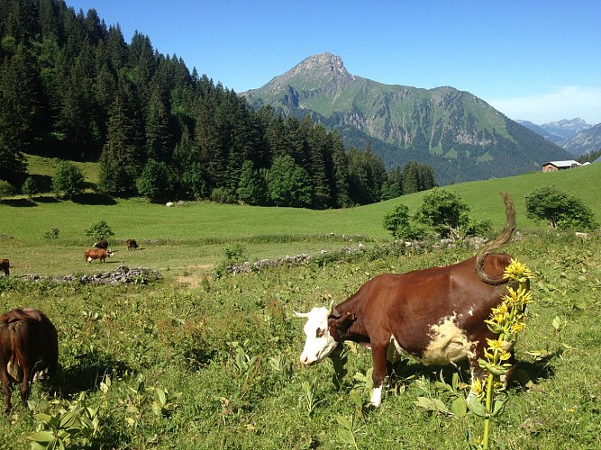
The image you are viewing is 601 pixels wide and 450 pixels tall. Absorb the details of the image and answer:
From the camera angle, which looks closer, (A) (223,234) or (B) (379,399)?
(B) (379,399)

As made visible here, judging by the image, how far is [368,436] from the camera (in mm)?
5426

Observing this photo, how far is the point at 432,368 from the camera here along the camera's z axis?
7.55 metres

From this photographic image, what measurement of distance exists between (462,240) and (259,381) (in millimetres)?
18355

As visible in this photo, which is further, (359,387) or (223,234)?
(223,234)

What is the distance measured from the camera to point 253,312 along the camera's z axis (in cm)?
1218

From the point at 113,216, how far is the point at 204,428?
204 feet

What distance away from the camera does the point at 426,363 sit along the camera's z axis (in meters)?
6.48

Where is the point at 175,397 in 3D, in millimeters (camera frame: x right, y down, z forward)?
(-2029, 2796, 6820)

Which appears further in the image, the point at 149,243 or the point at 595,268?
the point at 149,243

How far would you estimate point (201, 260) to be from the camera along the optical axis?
107ft

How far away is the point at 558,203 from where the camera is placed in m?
45.2

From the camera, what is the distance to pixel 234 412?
20.9ft

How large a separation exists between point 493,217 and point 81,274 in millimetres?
59633

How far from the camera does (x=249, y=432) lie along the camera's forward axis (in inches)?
228

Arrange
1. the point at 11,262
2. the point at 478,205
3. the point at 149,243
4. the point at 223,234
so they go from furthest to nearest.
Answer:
the point at 478,205 → the point at 223,234 → the point at 149,243 → the point at 11,262

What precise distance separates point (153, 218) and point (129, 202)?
13430mm

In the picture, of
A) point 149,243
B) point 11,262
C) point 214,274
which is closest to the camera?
point 214,274

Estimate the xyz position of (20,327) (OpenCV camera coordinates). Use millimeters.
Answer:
(-4827, 1762, 7250)

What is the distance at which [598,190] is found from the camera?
67.1 metres

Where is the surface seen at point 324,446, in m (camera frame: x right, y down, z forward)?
(0.31, 2.83, 5.36)

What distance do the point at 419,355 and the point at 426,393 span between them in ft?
1.82

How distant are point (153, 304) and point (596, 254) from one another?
53.5 feet
